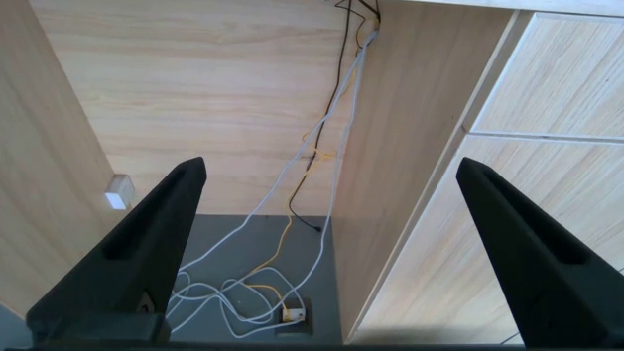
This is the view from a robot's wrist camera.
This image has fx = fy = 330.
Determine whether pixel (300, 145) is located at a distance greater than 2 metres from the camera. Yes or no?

no

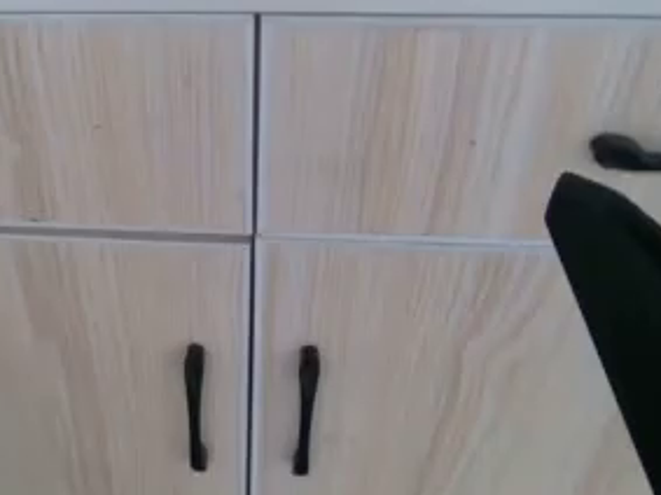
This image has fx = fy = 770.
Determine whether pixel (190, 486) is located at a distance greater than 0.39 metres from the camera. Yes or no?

yes

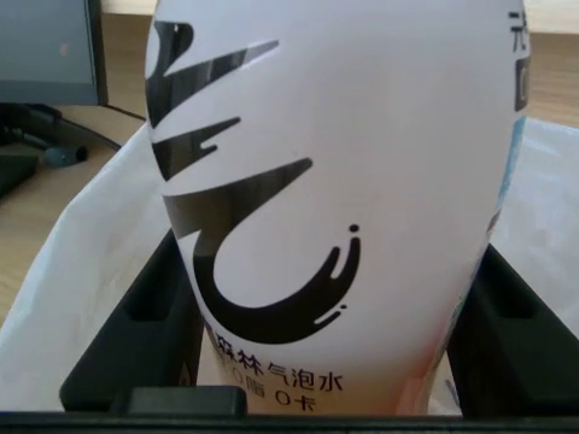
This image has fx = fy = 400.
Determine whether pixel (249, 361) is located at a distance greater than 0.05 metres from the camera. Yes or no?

yes

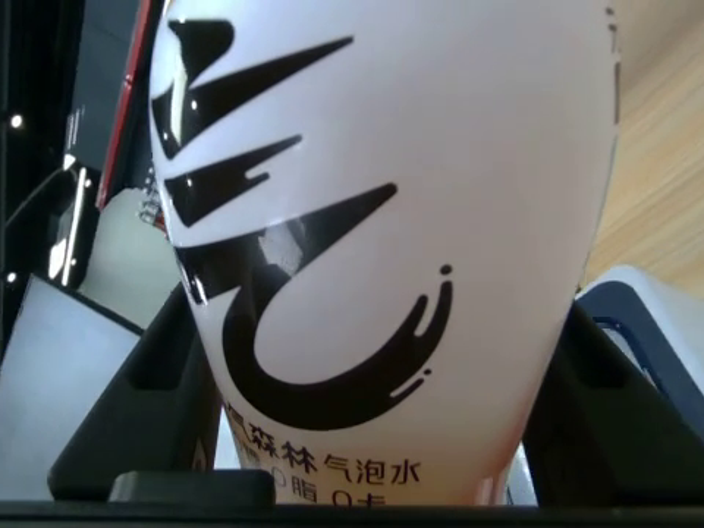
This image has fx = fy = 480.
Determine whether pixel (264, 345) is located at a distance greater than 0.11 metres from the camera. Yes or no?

no

